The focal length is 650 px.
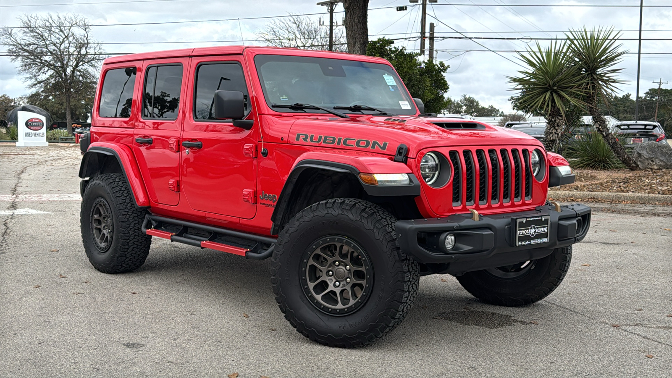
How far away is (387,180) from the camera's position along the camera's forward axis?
390 cm

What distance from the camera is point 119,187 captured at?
620 cm

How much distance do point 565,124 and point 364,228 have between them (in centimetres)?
1276

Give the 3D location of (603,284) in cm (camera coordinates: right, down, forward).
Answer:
(250, 89, 605)

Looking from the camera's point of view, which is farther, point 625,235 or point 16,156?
point 16,156

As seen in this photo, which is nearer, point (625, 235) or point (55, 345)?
point (55, 345)

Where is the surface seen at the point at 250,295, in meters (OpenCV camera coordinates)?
(-0.74, 0.92, 5.63)

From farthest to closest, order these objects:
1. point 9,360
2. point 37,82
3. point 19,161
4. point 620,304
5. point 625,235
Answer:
1. point 37,82
2. point 19,161
3. point 625,235
4. point 620,304
5. point 9,360

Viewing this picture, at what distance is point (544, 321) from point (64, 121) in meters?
62.0

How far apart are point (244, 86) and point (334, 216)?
164cm

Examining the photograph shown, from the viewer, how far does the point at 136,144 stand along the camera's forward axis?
6.14m

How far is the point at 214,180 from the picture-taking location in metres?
5.28

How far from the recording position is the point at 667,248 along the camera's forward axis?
769 centimetres

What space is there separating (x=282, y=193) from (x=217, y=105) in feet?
2.65

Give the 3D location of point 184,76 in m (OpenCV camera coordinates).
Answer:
(-1.34, -1.00, 5.74)

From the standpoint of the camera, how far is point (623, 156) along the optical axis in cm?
1563

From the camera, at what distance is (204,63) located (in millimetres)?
5598

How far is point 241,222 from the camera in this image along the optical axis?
5098 mm

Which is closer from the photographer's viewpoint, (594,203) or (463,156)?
(463,156)

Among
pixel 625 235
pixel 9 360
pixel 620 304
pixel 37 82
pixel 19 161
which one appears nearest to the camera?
pixel 9 360

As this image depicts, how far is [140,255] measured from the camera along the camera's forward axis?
6270 mm

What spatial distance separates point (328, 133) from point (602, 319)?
2.56 meters

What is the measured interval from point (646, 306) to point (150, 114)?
4658 millimetres
